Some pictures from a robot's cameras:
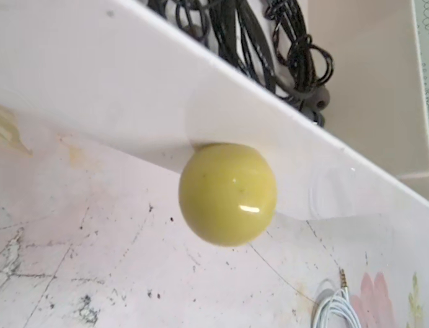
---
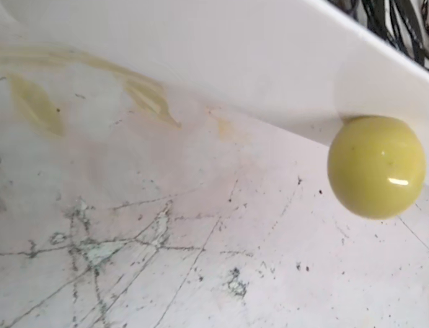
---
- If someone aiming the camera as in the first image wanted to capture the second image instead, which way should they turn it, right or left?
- left
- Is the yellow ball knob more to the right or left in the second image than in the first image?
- right
